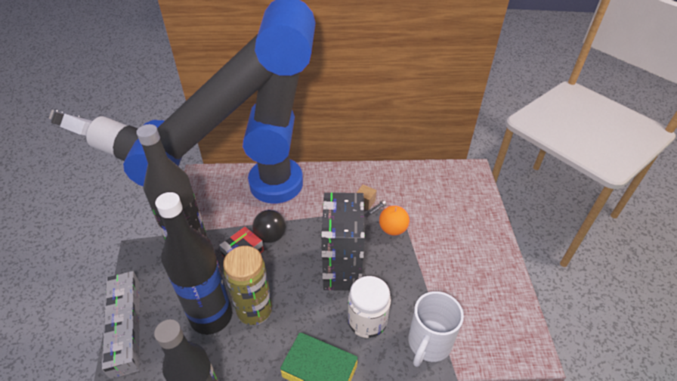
Does the gap between the lens and the spot at (295,105) exceed 50 centimetres? Return a boolean. true
Tell which is farther away: the box @ (121,326) or the bottle @ (182,355). the box
distance camera the spot at (548,295)
Round it. Write numbers in words. one hundred seventy-three centimetres
What's the as-the-crow-flies distance from the bottle @ (182,355) to the box @ (121,326)? Round it. Write numbers in words. twenty-five centimetres
Estimate the camera's range to the spot at (338,368). Round it. Write numbers in words. seventy-five centimetres
